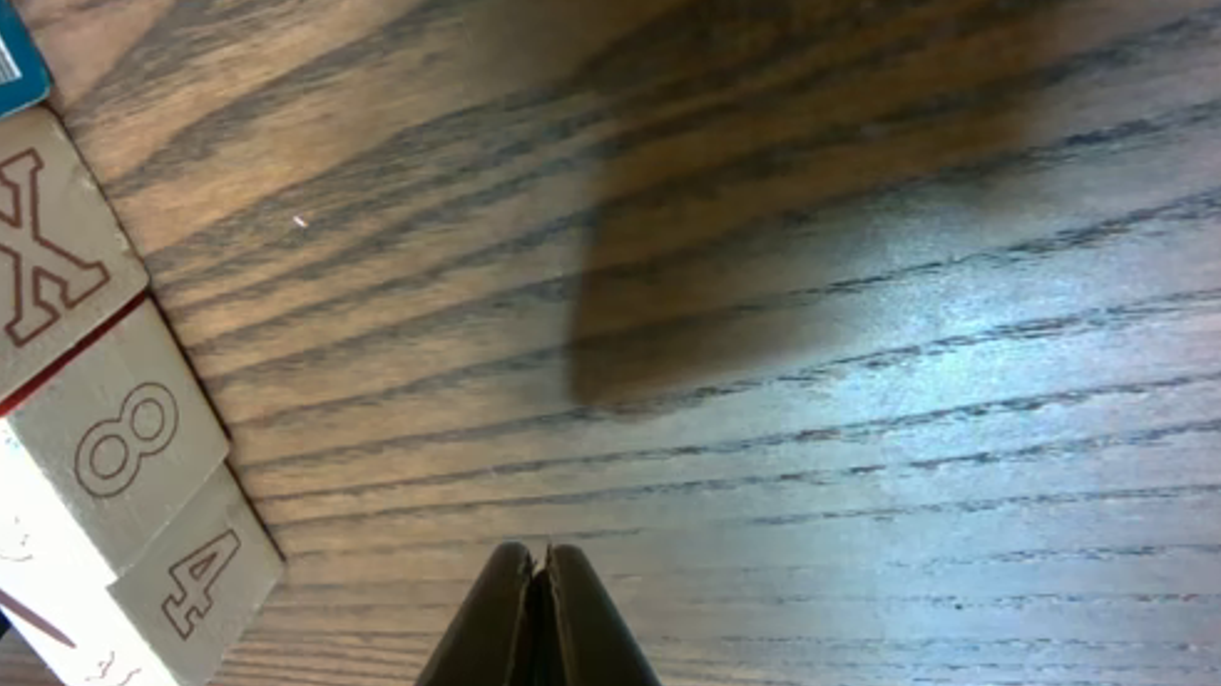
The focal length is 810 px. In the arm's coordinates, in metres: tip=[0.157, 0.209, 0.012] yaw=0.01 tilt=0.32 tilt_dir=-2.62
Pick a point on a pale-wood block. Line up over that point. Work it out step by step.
Pale-wood block: pixel (53, 483)
Spot straight below the gripper: (580, 454)
Gap right in the picture ≈ -0.064 m
Gap up in the picture ≈ 0.003 m
Picture right, in the arm's axes = (cos(yaw), sin(yaw)) = (cos(0.01), sin(0.01)) = (1.000, 0.010)
Picture up, in the arm's axes = (-sin(yaw), cos(yaw)) = (-0.010, 1.000)
Move = gap right · picture right + gap up · picture up = -0.064 · (1.000, 0.010) + 0.003 · (-0.010, 1.000) = (-0.064, 0.002) m
New position = tip + move = (0.157, 0.209) + (-0.064, 0.002) = (0.093, 0.211) m
Distance to move = √((-0.064)² + 0.002²) = 0.064 m
Already lined up (within 0.02 m)? 0.064 ≥ 0.02, so no
